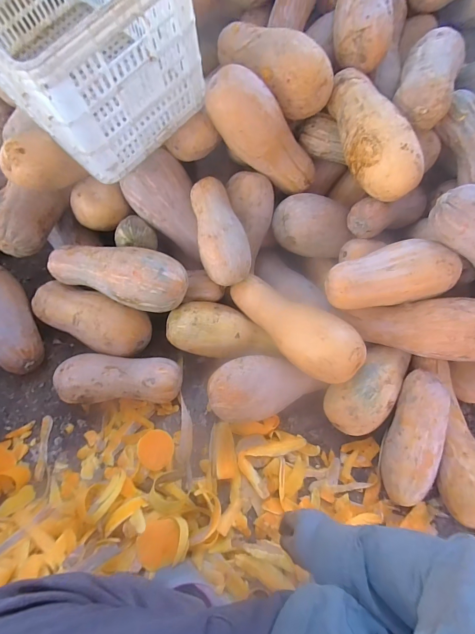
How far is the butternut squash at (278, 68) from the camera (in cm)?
79.1
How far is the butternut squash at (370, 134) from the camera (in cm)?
75.1
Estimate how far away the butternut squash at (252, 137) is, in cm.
79.2
